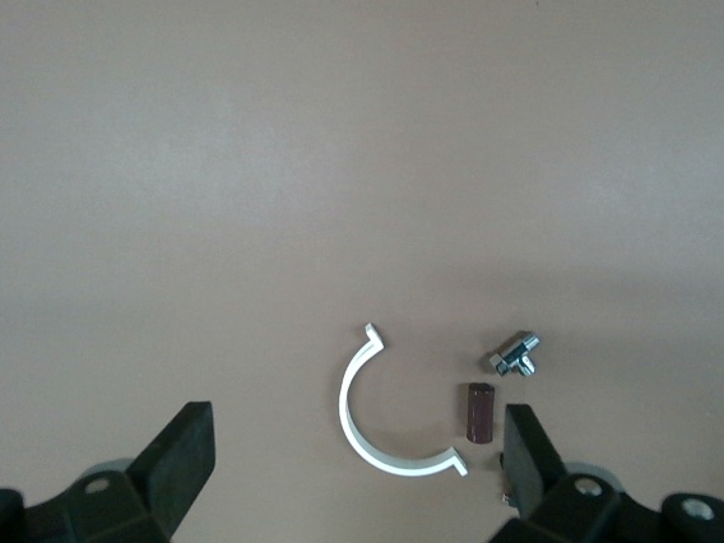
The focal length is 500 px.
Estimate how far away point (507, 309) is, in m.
0.563
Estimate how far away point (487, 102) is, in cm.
54.6
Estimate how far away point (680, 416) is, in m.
0.577
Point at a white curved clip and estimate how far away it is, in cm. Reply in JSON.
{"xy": [413, 468], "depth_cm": 55.3}
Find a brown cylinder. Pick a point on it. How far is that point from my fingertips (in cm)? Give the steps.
Where the fingertips would meet: at (359, 431), depth ≈ 16.4 cm
Brown cylinder: at (481, 393), depth ≈ 54.3 cm
Forward = object depth - fingertip depth = 54.3 - 16.4 = 37.9 cm
Right of the fingertips ≈ 11.0 cm
Down from the fingertips ≈ 10.1 cm
Straight-line distance = √(forward² + right² + down²) = √(37.9² + 11.0² + 10.1²) = 40.7 cm
